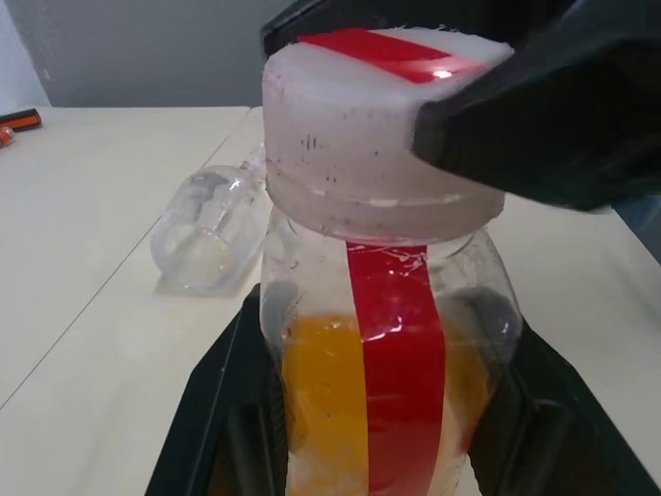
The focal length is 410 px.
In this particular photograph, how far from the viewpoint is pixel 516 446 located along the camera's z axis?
6.1cm

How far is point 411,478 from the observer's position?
0.066 metres

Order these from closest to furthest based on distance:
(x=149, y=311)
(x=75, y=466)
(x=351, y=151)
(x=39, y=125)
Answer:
(x=351, y=151) < (x=75, y=466) < (x=149, y=311) < (x=39, y=125)

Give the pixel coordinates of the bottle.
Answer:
[387,310]

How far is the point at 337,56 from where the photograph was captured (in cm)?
6.1

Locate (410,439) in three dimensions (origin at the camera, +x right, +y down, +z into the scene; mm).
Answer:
(12, 29, 62)

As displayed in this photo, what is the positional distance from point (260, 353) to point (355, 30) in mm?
55

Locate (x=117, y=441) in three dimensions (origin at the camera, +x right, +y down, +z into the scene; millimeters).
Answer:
(-104, 93, 191)

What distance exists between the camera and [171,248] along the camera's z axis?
0.297 m

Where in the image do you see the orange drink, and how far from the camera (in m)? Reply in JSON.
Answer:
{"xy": [320, 403], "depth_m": 0.061}

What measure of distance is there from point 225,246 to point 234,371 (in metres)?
0.252

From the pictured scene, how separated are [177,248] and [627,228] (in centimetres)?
34.8

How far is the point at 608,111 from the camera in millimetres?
48

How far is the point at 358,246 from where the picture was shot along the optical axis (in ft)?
0.198

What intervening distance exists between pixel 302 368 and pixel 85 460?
0.606ft

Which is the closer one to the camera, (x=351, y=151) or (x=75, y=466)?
(x=351, y=151)

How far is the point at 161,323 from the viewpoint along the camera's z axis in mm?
254

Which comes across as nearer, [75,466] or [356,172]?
[356,172]

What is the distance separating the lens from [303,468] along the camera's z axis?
6.9 centimetres
